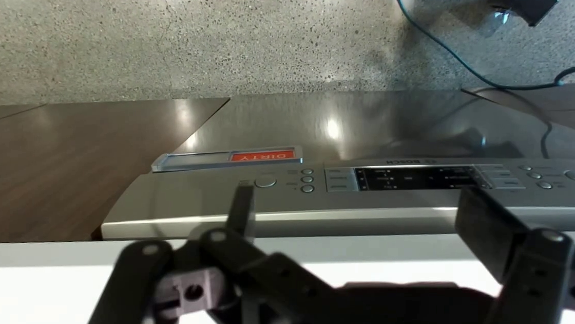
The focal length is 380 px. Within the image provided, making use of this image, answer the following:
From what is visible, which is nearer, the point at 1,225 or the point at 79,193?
the point at 1,225

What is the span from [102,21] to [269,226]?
984 millimetres

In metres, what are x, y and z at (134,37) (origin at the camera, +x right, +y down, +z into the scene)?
(-0.431, -0.350, 1.059)

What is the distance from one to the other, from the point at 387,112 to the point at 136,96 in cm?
74.7

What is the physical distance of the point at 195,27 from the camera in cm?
104.4

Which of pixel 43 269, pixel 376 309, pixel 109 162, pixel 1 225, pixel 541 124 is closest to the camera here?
pixel 376 309

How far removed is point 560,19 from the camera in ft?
3.286

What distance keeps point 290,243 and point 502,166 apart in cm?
23.2

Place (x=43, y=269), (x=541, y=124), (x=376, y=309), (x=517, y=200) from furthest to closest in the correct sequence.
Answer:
(x=541, y=124)
(x=517, y=200)
(x=43, y=269)
(x=376, y=309)

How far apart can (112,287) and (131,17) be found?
1.115 m

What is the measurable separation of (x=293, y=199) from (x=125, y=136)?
442 millimetres

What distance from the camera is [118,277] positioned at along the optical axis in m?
0.095

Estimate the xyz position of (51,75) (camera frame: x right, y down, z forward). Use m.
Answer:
(-0.695, -0.253, 1.102)

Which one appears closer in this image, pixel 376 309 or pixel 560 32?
pixel 376 309

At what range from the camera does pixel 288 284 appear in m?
0.087

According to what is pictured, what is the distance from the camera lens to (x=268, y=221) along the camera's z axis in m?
0.330

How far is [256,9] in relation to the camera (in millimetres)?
1023

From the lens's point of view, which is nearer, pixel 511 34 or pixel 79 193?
pixel 79 193

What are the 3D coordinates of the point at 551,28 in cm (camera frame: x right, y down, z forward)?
(69.9, -35.5, 101.0)

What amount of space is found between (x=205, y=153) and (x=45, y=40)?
2.961 feet

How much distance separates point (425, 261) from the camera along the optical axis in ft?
0.947

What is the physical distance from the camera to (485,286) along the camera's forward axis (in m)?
0.293

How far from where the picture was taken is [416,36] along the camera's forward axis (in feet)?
3.368
